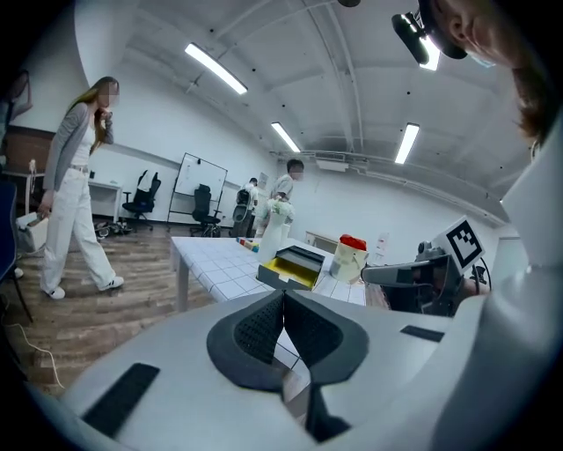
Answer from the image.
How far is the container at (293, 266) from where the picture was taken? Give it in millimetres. 591mm
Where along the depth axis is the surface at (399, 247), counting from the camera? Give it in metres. 2.989m
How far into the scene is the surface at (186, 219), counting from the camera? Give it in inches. 110.3in
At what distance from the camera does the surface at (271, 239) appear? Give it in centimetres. 60.0cm
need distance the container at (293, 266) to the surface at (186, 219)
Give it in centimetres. 326.5cm
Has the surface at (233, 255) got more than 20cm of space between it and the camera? Yes
